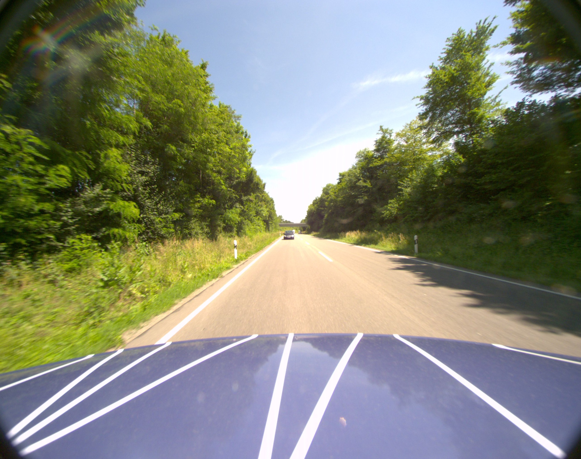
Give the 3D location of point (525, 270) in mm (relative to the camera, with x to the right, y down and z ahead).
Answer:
(7782, 1283, 6797)

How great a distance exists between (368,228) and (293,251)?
55.3 ft

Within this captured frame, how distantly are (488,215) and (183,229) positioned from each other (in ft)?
60.5

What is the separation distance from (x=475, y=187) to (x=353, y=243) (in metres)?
10.3

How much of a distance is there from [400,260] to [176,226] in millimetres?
12534

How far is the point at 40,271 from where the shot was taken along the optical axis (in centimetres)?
542

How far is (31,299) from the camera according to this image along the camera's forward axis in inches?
162

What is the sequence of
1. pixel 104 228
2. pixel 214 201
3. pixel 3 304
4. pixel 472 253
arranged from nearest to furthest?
pixel 3 304, pixel 104 228, pixel 472 253, pixel 214 201

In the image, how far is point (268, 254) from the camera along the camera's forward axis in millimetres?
14038

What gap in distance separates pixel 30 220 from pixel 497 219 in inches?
753

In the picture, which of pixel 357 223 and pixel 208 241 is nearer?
pixel 208 241

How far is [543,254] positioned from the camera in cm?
785

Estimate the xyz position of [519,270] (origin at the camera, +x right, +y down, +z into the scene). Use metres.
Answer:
(7.64, 1.30, 6.83)

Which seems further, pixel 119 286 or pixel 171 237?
pixel 171 237

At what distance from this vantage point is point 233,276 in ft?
25.0

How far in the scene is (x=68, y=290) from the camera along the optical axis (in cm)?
514

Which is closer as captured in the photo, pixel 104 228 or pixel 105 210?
pixel 105 210

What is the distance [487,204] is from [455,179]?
270 centimetres

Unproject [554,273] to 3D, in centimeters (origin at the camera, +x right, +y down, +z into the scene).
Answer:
(750, 120, 582)

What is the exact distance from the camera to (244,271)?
854 cm

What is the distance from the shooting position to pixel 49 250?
18.4 feet

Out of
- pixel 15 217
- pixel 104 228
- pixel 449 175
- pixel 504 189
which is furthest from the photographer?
pixel 449 175

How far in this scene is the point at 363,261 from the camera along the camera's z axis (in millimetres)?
9876
